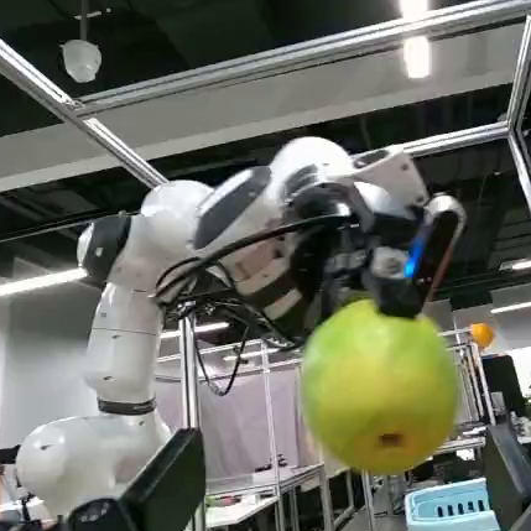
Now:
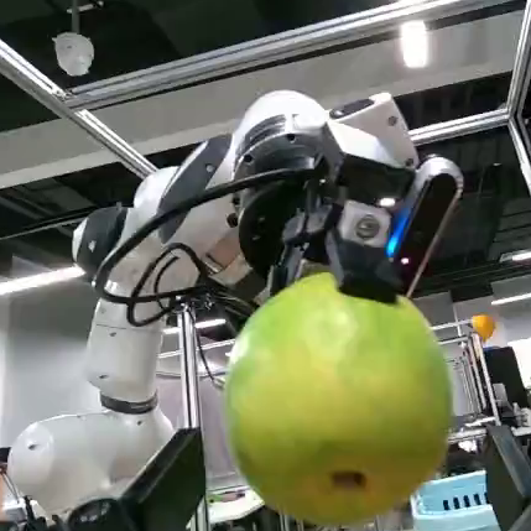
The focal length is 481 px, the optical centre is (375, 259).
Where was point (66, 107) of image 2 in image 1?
[74, 115]
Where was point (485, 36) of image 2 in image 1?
[486, 47]
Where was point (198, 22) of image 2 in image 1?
[204, 30]
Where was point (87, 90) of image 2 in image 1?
[95, 99]
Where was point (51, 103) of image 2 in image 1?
[59, 111]
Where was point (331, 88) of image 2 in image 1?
[335, 97]
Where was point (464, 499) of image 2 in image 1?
[458, 506]
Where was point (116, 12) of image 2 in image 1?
[124, 20]
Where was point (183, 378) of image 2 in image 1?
[183, 381]
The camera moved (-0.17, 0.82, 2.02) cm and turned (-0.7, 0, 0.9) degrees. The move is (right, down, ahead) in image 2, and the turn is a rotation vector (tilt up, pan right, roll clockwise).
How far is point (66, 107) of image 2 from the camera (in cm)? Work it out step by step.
Same point in image 1: (74, 115)
Lens distortion: small
Without the rotation = (74, 115) rotated by (0.7, 0, -0.9) degrees = (71, 113)
Disparity in y = 113 - 107 = 6 px, too small to triangulate
Depth by eye ≈ 111.6 cm
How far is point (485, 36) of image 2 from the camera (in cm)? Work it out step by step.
Same point in image 1: (486, 47)
Lens distortion: small
Without the rotation = (486, 47) rotated by (0.7, 0, -0.9) degrees = (483, 38)
Disparity in x = 483 - 485 = -2 px, too small to triangulate
Depth by eye ≈ 270.0 cm
